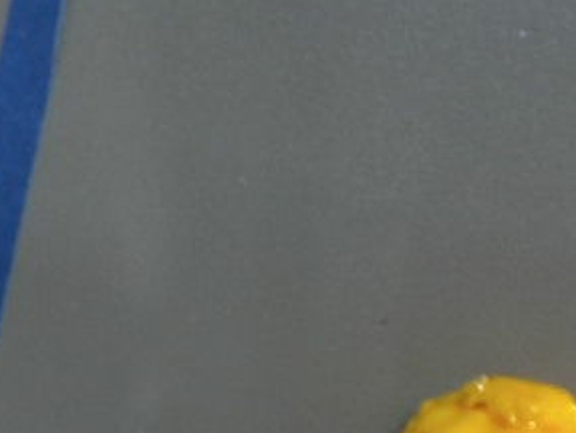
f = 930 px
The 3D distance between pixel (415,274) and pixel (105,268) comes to 2 inches.
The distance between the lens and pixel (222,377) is 7 inches.
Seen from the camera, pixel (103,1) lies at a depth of 6 inches.
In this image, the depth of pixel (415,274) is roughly 6 inches.
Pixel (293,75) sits 6 inches from the camera.
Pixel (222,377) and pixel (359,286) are 1 inch apart.
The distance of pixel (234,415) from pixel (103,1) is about 3 inches.
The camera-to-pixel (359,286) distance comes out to 6 inches.
